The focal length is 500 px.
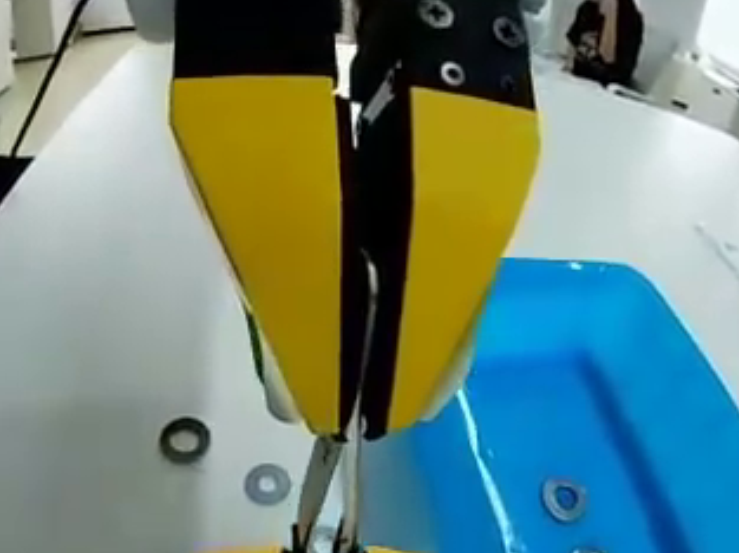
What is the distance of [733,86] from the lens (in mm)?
2410

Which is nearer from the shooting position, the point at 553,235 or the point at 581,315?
the point at 581,315

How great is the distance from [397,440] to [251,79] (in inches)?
5.98

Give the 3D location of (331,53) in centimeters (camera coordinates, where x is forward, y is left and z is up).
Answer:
(6.4, 0.5, 3.1)

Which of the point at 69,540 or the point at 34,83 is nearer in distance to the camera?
the point at 69,540

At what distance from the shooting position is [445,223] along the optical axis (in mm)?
68

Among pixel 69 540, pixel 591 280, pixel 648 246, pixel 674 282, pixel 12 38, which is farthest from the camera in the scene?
pixel 12 38

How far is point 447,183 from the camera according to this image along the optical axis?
68 mm

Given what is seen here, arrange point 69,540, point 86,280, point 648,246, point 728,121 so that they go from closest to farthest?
1. point 69,540
2. point 86,280
3. point 648,246
4. point 728,121

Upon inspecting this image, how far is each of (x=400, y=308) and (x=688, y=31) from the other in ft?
15.868

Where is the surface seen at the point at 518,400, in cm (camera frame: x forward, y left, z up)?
(20.4, -6.5, -5.2)

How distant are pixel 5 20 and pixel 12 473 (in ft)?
12.195

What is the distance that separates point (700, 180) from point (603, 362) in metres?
0.453

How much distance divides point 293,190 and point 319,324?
18 mm

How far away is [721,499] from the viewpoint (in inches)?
5.44

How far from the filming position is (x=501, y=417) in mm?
196

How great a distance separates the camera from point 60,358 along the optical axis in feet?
0.604

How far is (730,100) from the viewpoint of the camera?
230.4 cm

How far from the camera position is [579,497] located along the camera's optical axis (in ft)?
0.555

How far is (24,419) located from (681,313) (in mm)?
368

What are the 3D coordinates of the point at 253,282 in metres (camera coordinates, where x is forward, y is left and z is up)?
(0.062, 0.015, -0.001)

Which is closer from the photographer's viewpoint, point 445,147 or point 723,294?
point 445,147

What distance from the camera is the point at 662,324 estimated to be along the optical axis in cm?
18.8
